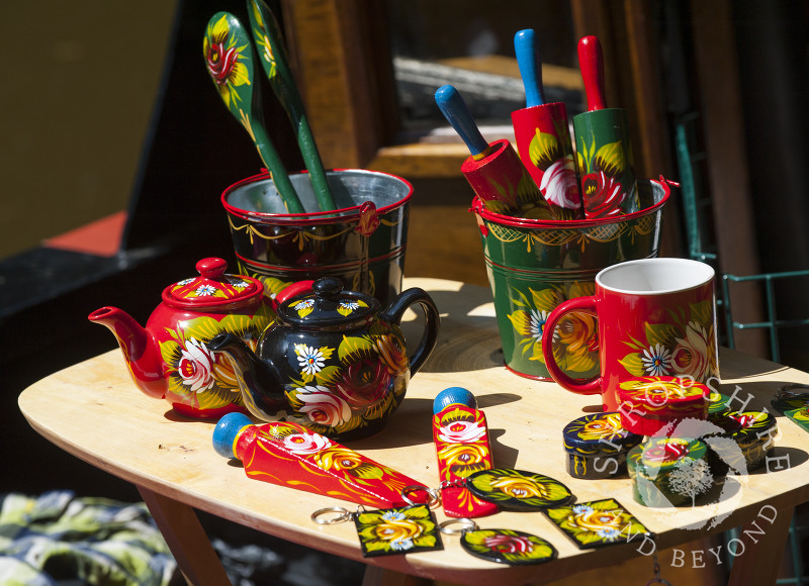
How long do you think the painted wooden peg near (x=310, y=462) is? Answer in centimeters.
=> 15.1 cm
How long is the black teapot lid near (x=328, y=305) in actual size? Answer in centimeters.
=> 7.1 cm
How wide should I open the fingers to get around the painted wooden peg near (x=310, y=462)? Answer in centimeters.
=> 3.9 cm
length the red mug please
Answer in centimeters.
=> 12.5 cm
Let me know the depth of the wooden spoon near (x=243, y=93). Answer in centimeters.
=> 109.5 cm
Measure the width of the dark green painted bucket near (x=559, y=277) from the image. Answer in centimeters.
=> 14.4 cm
